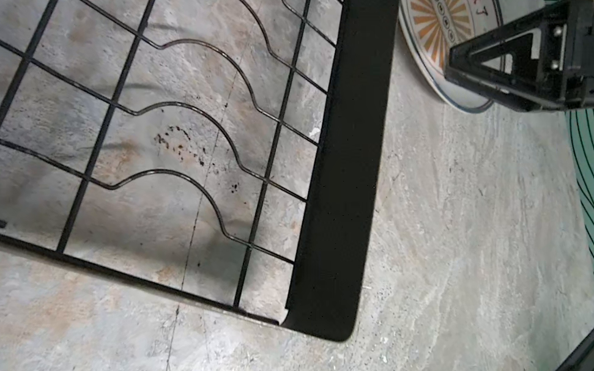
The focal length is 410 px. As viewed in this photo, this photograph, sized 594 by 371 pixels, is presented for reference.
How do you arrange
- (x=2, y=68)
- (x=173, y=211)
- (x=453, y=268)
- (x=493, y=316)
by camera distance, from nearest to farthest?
(x=2, y=68)
(x=173, y=211)
(x=453, y=268)
(x=493, y=316)

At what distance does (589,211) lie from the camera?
2.307 ft

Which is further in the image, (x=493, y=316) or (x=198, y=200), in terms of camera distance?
(x=493, y=316)

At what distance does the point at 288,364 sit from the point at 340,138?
0.441ft

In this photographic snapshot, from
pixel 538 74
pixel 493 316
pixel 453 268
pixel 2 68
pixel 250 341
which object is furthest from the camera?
pixel 493 316

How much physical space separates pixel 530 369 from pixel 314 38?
418mm

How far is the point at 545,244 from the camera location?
1.785 feet

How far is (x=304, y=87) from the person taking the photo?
0.934 ft

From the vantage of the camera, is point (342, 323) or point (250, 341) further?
point (250, 341)

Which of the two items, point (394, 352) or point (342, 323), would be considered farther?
point (394, 352)

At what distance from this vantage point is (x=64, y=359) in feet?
0.589

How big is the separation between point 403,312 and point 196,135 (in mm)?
219

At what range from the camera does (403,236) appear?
352mm

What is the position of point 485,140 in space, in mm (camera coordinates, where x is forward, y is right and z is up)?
(466, 206, 47)

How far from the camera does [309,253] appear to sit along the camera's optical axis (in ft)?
0.762

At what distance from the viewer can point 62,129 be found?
18.1cm

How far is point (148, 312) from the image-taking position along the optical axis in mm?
205

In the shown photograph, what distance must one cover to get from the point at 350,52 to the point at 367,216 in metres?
0.109

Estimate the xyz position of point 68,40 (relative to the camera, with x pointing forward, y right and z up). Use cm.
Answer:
(18.3, -10.7, 6.3)

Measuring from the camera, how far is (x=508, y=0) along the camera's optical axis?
551 millimetres

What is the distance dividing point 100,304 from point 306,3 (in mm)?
213

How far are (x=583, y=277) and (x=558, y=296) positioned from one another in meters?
0.103

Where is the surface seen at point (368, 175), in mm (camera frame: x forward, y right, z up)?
(219, 36, 5)
